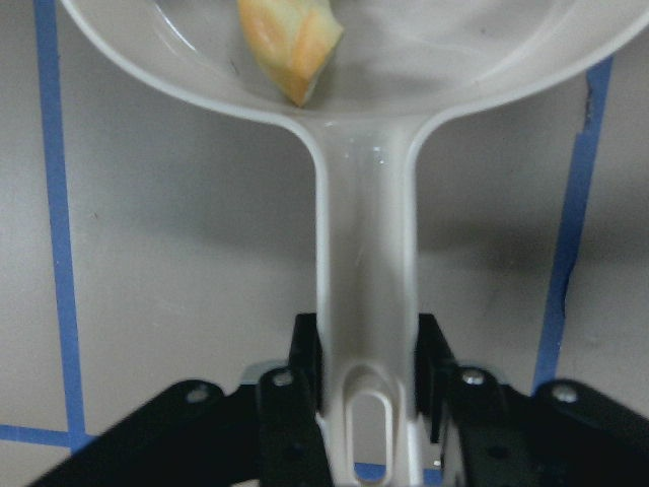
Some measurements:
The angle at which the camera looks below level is 80 degrees.
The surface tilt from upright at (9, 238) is 90 degrees.
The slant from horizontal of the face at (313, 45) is 12 degrees.
